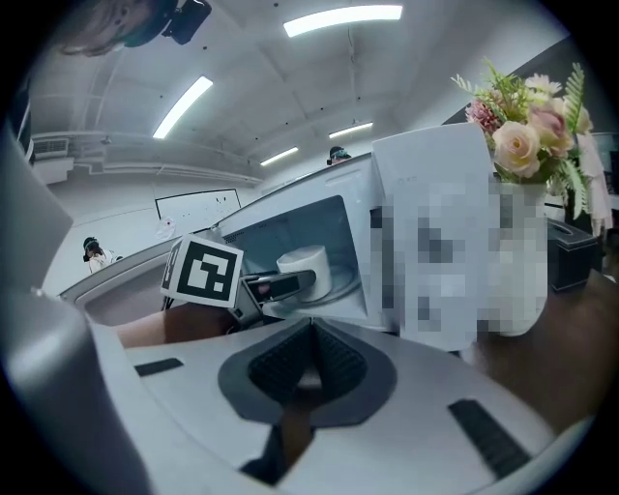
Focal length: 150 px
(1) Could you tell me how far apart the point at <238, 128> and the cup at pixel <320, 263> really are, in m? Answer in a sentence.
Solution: I get 4.795 m.
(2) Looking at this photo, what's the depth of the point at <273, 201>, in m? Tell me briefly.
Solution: About 0.202 m.
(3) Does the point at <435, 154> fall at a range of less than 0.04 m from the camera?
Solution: no
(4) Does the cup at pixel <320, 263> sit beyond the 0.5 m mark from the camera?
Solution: no
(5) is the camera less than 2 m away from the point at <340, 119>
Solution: no
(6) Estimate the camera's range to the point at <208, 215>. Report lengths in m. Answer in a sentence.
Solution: The camera is 1.773 m from the point at <208, 215>.
